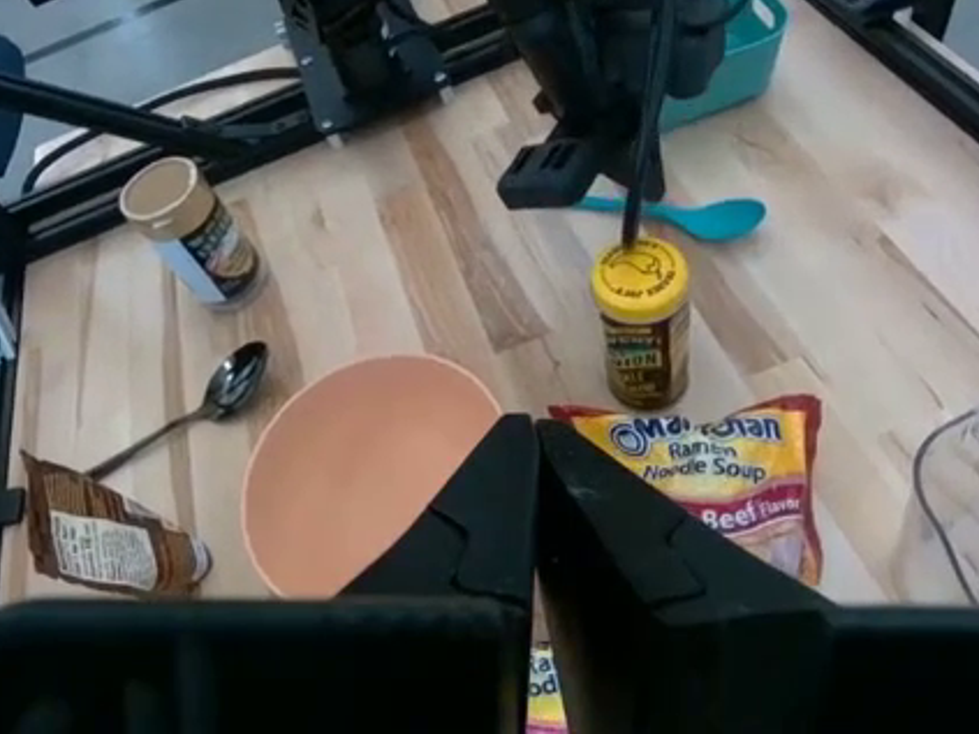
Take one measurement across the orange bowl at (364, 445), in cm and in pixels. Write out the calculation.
True span ≈ 14.7 cm
Edge pixels: (259, 570), (437, 359)
Apparent span = √((437 − 259)² + (570 − 359)²) = 276 px
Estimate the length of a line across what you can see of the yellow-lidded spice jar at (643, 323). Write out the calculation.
True span ≈ 4.6 cm
Edge pixels: (602, 323), (688, 323)
Apparent span = 688 − 602 = 86 px
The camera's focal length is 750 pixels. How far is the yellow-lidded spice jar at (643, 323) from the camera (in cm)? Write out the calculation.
Distance = focal length × true span / apparent span = 750 × 4.6 / 86 = 40.1 cm
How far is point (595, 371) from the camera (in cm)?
48.0
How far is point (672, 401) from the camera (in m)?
0.453
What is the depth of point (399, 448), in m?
0.455
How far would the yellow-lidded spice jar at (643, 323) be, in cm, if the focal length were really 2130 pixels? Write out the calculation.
Distance = focal length × true span / apparent span = 2130 × 4.6 / 86 = 113.9 cm
